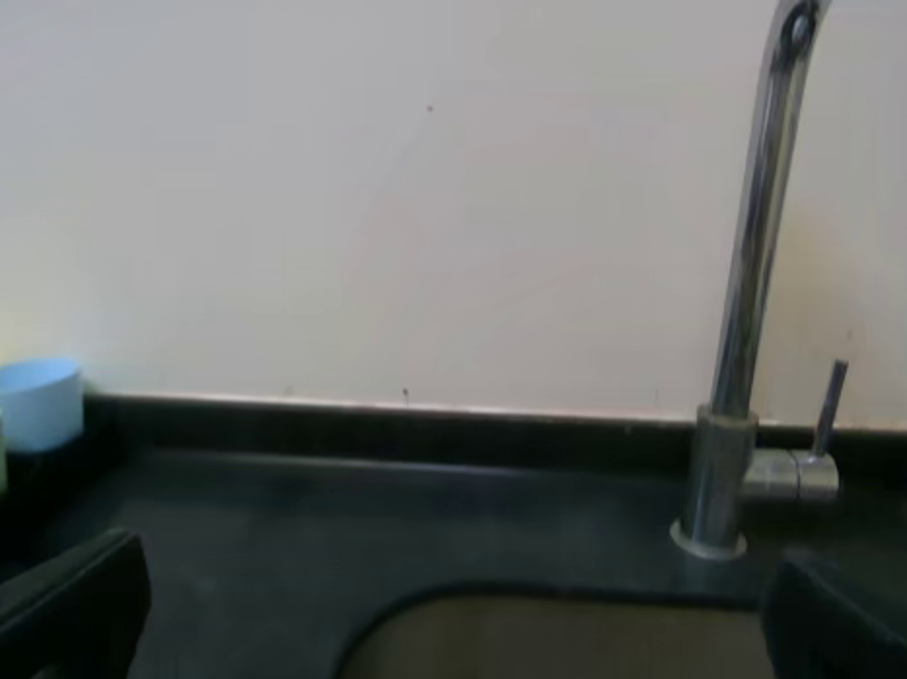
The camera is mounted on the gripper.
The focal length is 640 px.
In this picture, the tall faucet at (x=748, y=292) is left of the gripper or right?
Right
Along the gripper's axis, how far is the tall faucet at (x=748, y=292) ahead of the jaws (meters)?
Roughly 0.298 m
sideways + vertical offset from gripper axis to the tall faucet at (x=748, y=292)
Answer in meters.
Right: 0.173 m, down: 0.079 m
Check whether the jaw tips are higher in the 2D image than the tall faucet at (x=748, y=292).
No
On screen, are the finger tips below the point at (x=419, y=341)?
Yes
